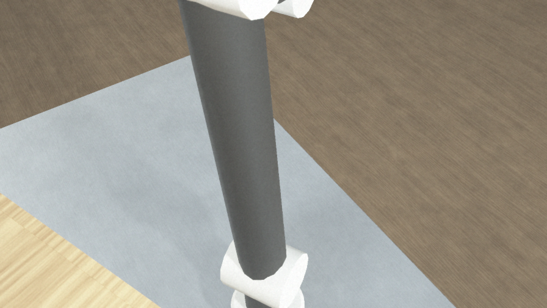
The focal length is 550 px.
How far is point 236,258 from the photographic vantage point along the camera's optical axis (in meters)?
0.568

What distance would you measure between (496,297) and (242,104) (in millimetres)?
1202

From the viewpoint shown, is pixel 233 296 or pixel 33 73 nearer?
pixel 233 296

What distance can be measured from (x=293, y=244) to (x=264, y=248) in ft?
0.763

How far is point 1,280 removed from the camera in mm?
304

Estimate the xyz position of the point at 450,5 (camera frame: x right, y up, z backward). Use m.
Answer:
(0.729, 0.611, -2.262)

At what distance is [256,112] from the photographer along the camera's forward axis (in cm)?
37.9

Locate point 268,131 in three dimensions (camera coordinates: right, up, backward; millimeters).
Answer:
(-3, 16, -405)

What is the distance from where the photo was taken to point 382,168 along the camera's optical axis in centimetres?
165.8

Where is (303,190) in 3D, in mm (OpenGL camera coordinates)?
(44, -53, -802)

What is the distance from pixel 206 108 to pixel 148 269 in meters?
0.399

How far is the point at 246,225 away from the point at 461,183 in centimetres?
126.6

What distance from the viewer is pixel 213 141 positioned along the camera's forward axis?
1.338ft

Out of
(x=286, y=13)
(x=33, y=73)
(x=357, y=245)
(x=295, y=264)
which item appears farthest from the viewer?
(x=33, y=73)

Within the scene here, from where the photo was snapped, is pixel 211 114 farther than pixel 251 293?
No

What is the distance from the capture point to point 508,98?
1.855 metres

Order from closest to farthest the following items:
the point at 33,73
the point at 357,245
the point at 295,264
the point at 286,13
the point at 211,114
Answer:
the point at 211,114 → the point at 295,264 → the point at 286,13 → the point at 357,245 → the point at 33,73

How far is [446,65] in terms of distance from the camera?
1.991 meters

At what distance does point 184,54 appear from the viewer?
6.847 ft

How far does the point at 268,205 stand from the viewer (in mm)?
465

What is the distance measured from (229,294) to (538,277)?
1013 millimetres

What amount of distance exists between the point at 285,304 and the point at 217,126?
0.262 metres

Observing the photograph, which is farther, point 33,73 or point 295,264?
point 33,73
